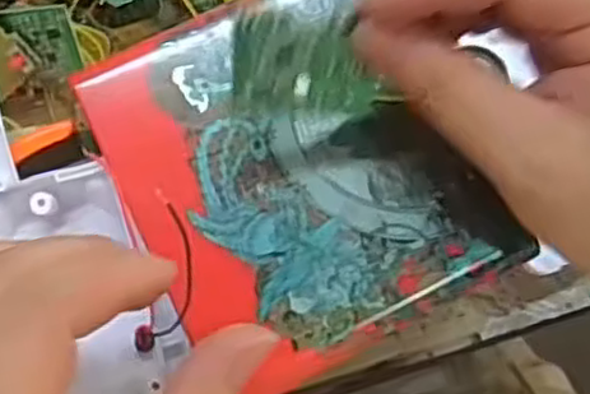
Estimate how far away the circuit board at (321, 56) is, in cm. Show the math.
Edge pixels: (231, 88), (393, 93)
True size ≈ 4.6 cm
Size in the image = √((393 - 231)² + (93 - 88)²) = 162 px
Focal length ≈ 860 px
Distance from the camera = focal length · true size / size in the image = 860 · 4.6 / 162 = 24.4 cm
